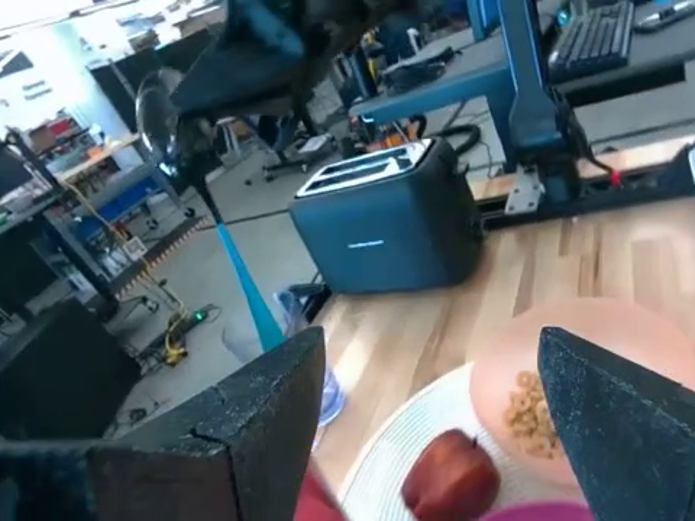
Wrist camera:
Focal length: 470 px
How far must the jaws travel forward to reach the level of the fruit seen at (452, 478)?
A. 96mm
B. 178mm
B.

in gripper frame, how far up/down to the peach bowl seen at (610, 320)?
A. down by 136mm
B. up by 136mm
A.

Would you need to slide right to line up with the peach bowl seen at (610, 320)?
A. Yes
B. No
A.

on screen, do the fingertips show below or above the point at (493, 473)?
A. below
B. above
B.

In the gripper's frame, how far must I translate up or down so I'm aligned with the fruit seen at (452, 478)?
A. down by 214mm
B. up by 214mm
A.

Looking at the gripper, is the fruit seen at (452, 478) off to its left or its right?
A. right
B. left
A.

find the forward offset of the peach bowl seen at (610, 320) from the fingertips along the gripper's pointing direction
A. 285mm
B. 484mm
A.

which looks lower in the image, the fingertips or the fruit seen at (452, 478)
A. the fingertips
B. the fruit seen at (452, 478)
B.

